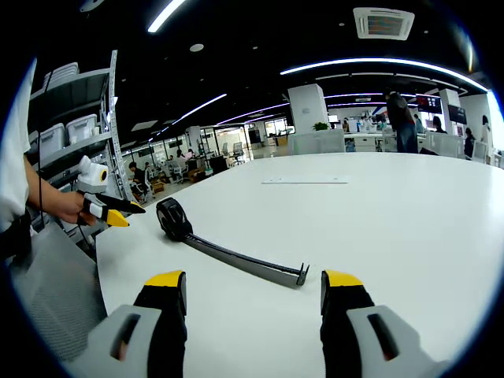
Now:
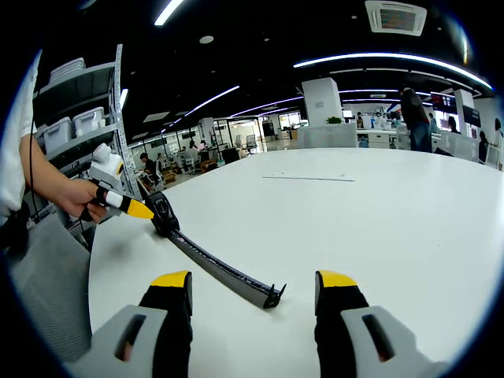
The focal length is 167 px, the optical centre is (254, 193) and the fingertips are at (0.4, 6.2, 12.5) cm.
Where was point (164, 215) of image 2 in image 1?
[179, 220]
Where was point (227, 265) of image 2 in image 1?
[255, 260]
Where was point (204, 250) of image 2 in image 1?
[226, 250]
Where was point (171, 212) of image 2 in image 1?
[184, 217]
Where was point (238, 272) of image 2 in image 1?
[268, 264]
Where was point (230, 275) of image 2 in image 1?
[260, 267]
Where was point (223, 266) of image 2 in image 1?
[252, 261]
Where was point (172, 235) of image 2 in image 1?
[187, 238]
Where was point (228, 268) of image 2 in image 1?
[257, 261]
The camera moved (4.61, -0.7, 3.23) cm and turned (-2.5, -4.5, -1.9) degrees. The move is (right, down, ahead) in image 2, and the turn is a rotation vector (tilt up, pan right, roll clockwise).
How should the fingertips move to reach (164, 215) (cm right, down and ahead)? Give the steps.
Same point in image 1: (179, 220)
Lens distortion: too large to triangulate
Depth ≈ 28.6 cm
Right of the camera ≈ -17.3 cm
Down from the camera ≈ 4.1 cm
From the fingertips = (right, down, depth) - fingertips = (-17.3, 4.1, 28.6) - (0.4, 6.2, 12.5) = (-17.7, -2.1, 16.1) cm
Between the fingers? no
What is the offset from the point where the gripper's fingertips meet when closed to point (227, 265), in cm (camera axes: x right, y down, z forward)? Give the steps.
Same point in image 1: (255, 260)
Lens distortion: small
Without the rotation = (255, 260) rotated by (2.5, 4.5, 1.9) degrees = (266, 252)
Parallax in x = 266 - 227 = 39 px
Pixels from centre = 266 - 254 = 12 px
Depth = (focal length × move right - pixels from centre × move ahead) / parallax = (167 × 4.61 - 12 × 3.23) / 39 = (769.87 - 38.76) / 39 = 731.11 / 39 = 18.7 cm
Right of the camera ≈ -3.3 cm
Down from the camera ≈ 8.7 cm
From the fingertips = (right, down, depth) - fingertips = (-3.3, 8.7, 18.7) - (0.4, 6.2, 12.5) = (-3.7, 2.5, 6.2) cm
Between the fingers? no
